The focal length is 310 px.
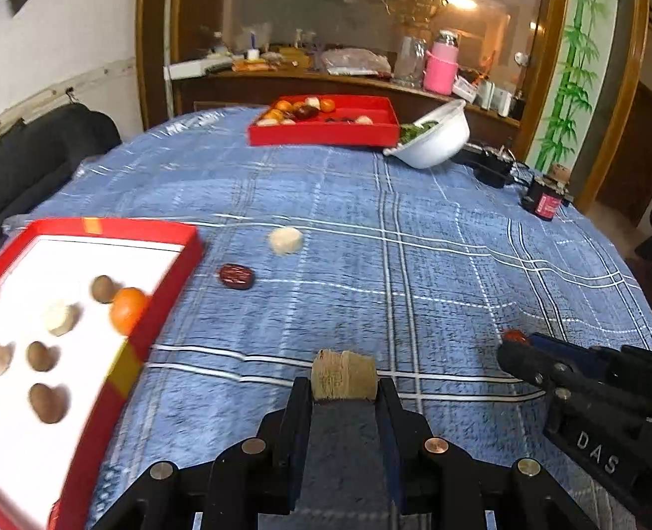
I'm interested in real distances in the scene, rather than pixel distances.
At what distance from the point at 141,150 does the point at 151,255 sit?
1.114ft

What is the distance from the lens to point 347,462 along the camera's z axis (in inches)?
5.18

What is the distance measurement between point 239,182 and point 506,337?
29.6 centimetres

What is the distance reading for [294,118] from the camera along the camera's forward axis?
547 mm

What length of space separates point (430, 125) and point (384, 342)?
38.5 centimetres

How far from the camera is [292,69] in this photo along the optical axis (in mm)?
814

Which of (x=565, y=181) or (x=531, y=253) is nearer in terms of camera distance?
(x=531, y=253)

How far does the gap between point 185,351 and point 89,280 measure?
0.132 m

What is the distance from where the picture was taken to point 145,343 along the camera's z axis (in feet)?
0.542

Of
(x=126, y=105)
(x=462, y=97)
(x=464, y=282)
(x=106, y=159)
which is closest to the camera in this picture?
(x=464, y=282)

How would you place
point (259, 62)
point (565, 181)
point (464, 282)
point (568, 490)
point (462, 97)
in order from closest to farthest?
1. point (568, 490)
2. point (464, 282)
3. point (565, 181)
4. point (462, 97)
5. point (259, 62)

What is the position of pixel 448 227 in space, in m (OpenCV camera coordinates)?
(0.132, -0.044, 0.314)

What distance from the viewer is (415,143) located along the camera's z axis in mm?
365

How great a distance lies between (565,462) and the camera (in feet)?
0.396

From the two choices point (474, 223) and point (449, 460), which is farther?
point (474, 223)

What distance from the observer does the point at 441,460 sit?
61mm

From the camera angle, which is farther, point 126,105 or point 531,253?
point 126,105

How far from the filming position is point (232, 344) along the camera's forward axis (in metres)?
0.181

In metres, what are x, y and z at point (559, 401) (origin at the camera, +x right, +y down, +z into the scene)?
(0.082, 0.045, 0.077)

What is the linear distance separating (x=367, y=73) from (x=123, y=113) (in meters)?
1.203

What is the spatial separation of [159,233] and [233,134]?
1.084ft

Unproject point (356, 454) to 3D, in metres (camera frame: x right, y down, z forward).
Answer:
(0.015, 0.097, 0.135)

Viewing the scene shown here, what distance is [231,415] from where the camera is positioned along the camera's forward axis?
14.7 centimetres
